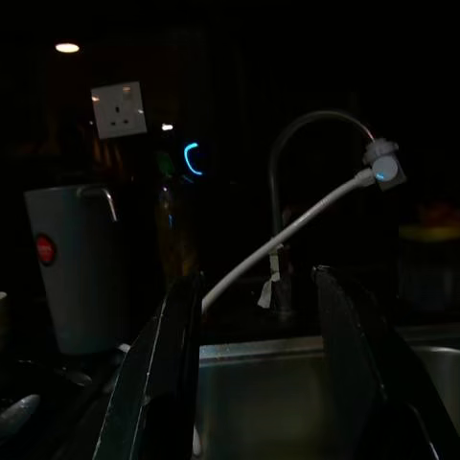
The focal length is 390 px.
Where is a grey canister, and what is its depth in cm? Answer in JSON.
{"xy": [73, 219], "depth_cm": 52.5}
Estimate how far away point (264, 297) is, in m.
0.583
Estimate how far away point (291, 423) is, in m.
0.534
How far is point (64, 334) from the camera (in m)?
0.551
